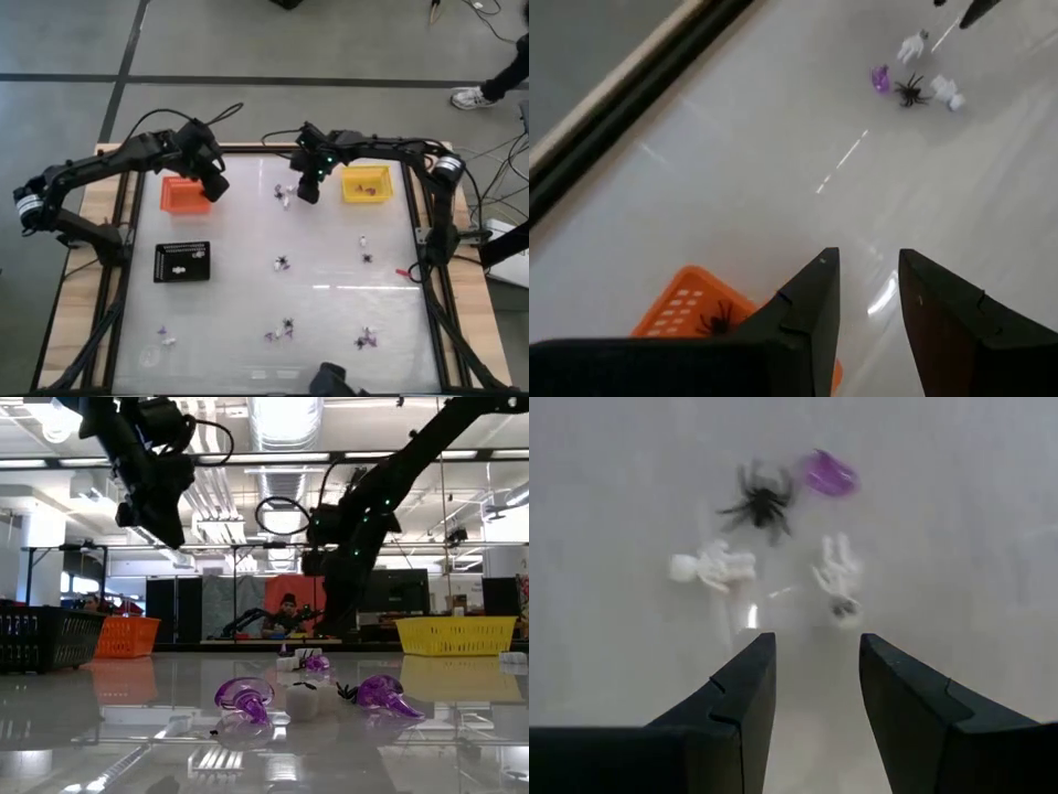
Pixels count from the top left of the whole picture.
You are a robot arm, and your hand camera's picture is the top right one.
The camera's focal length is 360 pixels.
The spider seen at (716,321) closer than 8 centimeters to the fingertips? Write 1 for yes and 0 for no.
0
